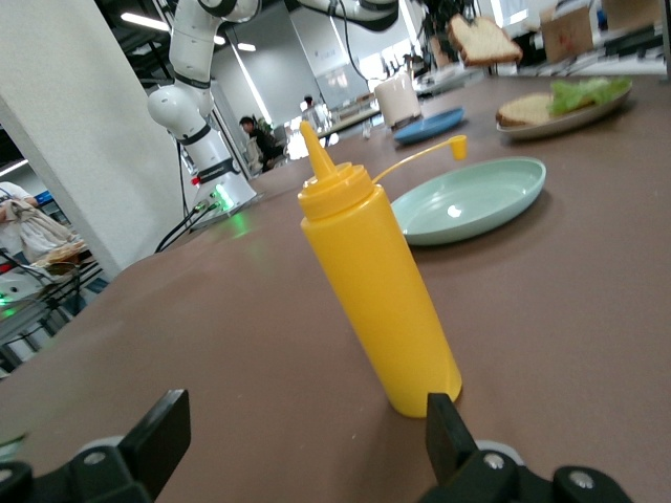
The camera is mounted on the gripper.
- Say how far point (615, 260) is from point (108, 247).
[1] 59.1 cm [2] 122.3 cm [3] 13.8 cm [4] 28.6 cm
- [2] 122.3 cm
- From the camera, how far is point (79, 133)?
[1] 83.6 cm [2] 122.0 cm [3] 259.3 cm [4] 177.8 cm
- [2] 122.0 cm
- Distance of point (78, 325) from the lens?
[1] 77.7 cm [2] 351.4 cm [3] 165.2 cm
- [1] 77.7 cm
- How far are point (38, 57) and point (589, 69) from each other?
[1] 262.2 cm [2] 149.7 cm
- [2] 149.7 cm
